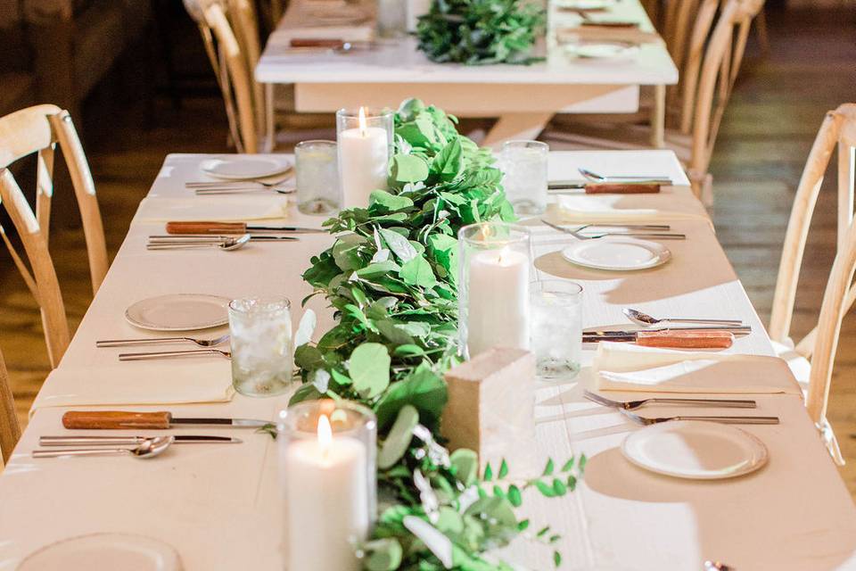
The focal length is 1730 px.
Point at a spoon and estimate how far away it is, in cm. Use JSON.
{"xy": [135, 452], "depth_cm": 195.4}
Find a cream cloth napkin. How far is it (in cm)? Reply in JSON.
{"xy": [687, 370], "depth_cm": 214.1}
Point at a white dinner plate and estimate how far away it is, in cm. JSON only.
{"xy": [695, 451], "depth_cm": 195.3}
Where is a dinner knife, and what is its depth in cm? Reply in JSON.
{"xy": [146, 419], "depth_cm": 201.6}
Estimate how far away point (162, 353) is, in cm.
222.2
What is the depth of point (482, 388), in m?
1.752
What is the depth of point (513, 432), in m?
1.823
